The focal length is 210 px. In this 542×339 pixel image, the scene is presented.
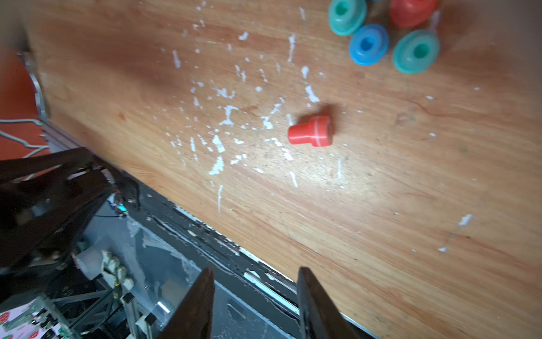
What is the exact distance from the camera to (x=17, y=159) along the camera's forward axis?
0.444 ft

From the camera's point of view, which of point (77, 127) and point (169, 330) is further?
point (77, 127)

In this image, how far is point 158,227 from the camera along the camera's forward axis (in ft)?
1.398

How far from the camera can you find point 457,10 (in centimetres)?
14.3

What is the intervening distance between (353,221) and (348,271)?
66mm

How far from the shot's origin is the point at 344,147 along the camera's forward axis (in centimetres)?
20.5

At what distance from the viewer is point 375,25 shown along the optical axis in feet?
0.469

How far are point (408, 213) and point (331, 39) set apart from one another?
0.162 metres

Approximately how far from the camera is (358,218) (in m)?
0.226

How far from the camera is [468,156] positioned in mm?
169

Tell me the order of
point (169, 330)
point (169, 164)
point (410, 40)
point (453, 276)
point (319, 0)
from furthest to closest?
point (169, 164), point (453, 276), point (319, 0), point (410, 40), point (169, 330)

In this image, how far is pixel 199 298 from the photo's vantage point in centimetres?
7.5

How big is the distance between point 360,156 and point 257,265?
0.224 meters

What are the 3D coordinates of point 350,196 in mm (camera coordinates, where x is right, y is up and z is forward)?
(81, -25, 221)

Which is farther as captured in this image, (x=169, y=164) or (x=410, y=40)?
(x=169, y=164)

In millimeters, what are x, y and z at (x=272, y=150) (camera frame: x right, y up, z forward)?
(1, 21, 239)

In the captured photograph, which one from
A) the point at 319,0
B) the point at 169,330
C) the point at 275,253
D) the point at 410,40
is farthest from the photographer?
the point at 275,253

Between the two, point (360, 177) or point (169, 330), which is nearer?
point (169, 330)

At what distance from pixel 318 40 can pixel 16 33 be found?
66.0cm

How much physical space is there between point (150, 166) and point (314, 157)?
29.6cm

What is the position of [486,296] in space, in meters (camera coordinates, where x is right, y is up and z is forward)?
(0.191, -0.105, 0.202)

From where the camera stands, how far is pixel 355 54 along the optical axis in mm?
146

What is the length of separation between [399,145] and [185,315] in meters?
0.192
